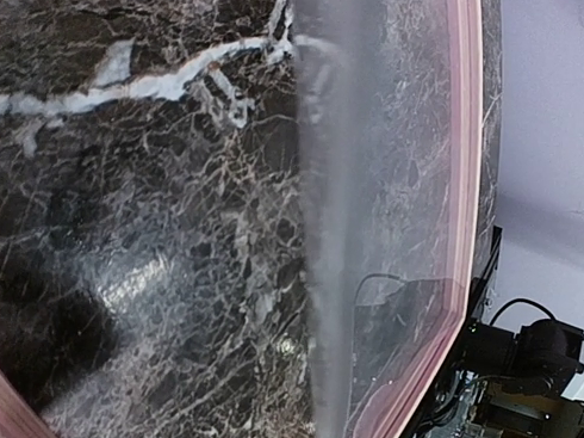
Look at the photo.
| the surface at column 443, row 160 vs the surface at column 72, row 130 farther | surface at column 443, row 160 |
| depth reading for the surface at column 182, row 224 (centimetres) | 11.0 |
| real distance the surface at column 72, row 130 to the surface at column 443, row 160 (centimetres) | 25.2 |
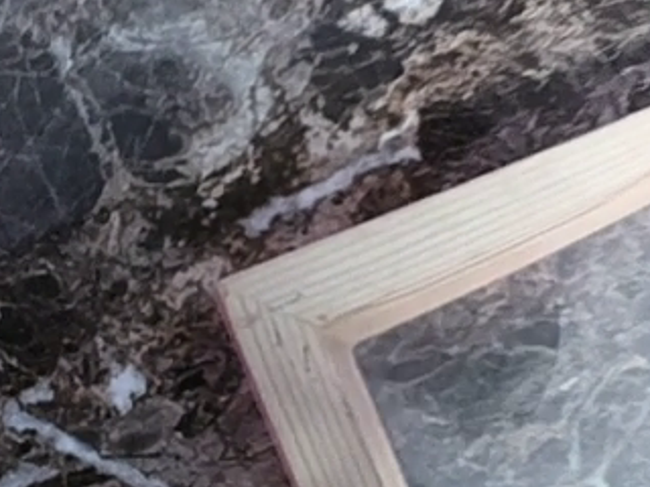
| depth reading for the surface at column 490, row 234 (centimetres) | 14.7 |
| real distance the surface at column 547, row 281 to the surface at column 563, row 185 (centimetres) | 2.2 |
